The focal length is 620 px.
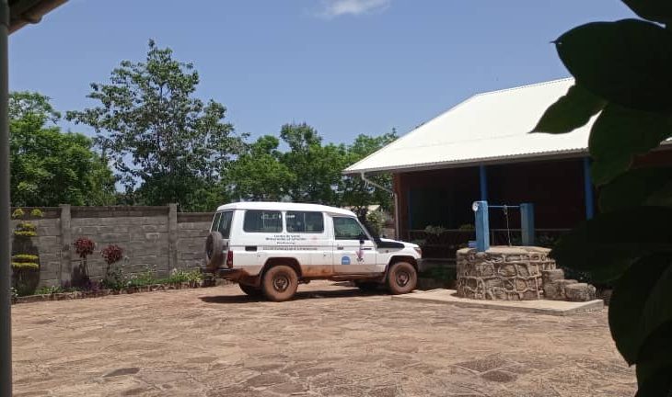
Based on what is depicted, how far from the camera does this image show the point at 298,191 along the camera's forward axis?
95.7ft

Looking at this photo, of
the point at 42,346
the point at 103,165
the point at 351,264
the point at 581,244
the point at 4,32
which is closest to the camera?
the point at 581,244

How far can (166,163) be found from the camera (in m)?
22.8

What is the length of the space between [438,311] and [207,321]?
3.96 m

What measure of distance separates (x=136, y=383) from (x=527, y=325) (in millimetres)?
5600

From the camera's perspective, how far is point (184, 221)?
1689 centimetres

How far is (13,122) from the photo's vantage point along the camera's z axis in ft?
82.7

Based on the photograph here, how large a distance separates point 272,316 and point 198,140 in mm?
13569

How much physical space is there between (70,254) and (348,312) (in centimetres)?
757

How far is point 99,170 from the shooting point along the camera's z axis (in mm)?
26203

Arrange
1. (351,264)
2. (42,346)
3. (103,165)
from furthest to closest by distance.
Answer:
(103,165)
(351,264)
(42,346)

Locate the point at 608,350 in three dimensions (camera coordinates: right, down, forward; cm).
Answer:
(321, 179, 729)

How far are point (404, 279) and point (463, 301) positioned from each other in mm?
2447

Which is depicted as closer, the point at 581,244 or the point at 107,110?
the point at 581,244

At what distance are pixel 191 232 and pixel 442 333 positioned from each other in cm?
996

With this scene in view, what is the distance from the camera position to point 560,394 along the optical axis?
5.53 m

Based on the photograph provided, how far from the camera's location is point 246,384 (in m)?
6.14

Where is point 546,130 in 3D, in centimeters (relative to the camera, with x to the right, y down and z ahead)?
(24, -8, 69)

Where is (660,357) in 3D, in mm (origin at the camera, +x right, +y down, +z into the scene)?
(301, 148, 573)

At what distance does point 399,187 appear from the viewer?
17484mm

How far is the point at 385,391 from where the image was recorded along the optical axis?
227 inches

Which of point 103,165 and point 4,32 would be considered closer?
point 4,32

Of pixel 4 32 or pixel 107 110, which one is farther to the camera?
pixel 107 110
